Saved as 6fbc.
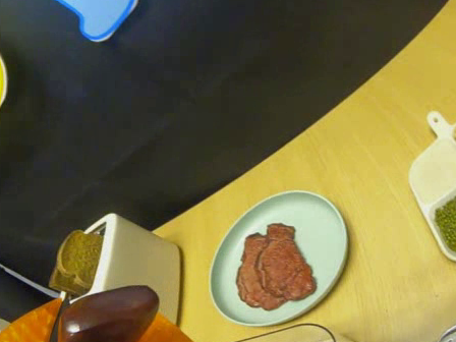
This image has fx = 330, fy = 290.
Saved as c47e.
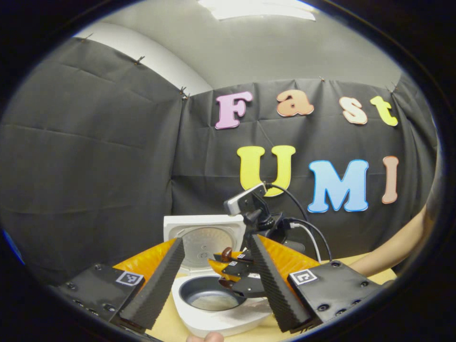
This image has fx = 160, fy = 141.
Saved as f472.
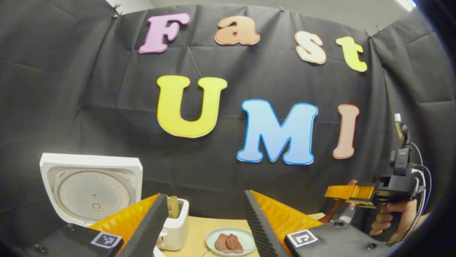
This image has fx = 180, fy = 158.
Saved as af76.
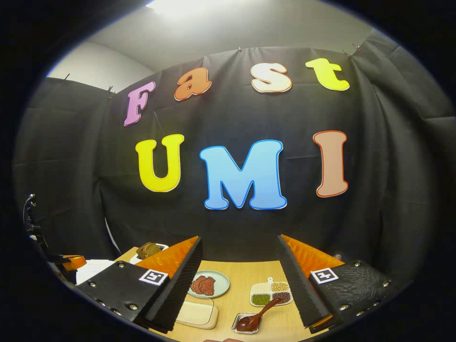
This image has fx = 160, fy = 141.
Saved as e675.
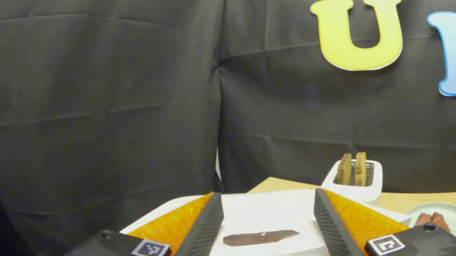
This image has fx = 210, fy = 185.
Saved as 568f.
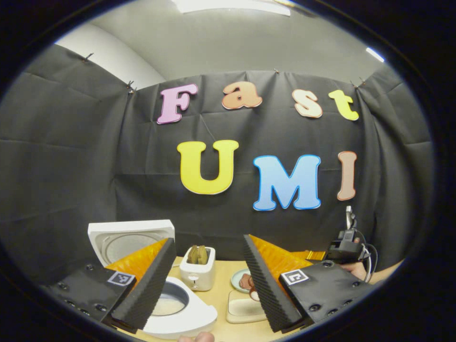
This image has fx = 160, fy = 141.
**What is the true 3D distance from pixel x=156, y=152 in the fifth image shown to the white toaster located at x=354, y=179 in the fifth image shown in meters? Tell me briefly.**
Somewhere around 0.741 m.

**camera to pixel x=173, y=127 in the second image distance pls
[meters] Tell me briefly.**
1.110 m, roughly.

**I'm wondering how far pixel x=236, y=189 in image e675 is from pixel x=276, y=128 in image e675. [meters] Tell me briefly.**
0.487 m

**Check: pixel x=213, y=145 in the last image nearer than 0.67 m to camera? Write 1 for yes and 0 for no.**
0

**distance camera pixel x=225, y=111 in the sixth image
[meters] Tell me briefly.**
Estimated at 0.866 m.

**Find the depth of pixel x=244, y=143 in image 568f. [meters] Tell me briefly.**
Approximately 0.816 m.

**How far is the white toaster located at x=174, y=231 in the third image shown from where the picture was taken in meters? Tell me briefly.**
It's roughly 0.460 m from the lens.

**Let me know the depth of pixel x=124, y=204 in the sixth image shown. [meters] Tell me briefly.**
Roughly 0.831 m from the viewpoint.

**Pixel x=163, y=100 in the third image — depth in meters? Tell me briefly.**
Estimated at 0.778 m.

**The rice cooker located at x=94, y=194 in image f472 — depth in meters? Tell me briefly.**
Around 0.309 m.

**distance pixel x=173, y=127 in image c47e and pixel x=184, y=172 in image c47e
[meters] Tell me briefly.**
About 0.432 m apart.

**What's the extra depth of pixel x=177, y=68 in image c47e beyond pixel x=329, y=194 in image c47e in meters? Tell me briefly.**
The gap is 1.132 m.

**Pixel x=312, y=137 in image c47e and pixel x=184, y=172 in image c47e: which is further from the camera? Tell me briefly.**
I'd go with pixel x=184, y=172 in image c47e.

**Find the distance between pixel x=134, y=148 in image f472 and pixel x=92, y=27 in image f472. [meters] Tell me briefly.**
0.963 m or so.

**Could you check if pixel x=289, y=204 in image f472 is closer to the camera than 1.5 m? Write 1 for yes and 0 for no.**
1

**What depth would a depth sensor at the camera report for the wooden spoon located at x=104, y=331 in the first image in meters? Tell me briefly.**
It's 0.078 m away.

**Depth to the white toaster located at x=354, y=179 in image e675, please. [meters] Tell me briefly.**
It's roughly 0.384 m from the lens.

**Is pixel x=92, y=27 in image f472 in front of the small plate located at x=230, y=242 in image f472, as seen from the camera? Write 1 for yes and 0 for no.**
0

